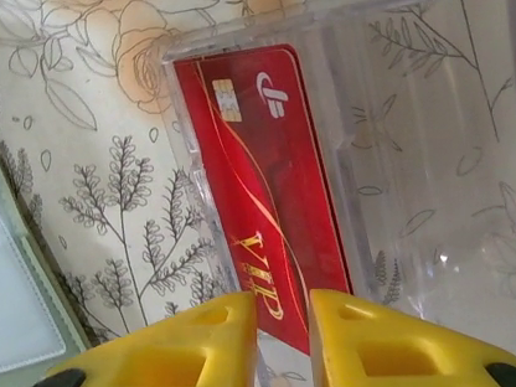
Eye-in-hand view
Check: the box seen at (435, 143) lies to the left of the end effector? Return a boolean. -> False
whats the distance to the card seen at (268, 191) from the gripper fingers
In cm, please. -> ~3.3 cm
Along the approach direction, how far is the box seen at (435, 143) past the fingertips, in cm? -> ~6.5 cm
